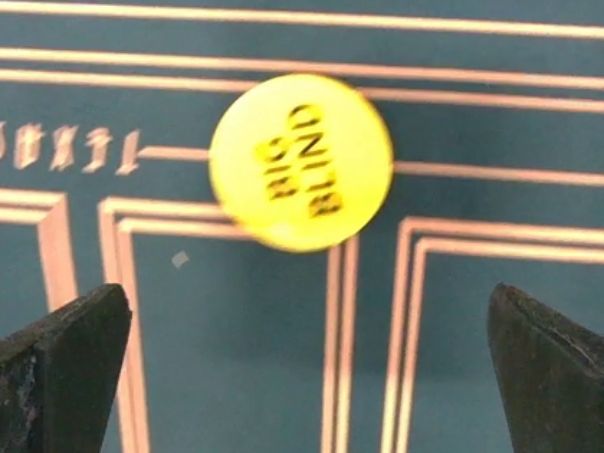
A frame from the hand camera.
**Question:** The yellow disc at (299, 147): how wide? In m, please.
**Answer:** 0.05

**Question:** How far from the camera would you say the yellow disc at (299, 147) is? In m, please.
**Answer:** 0.18

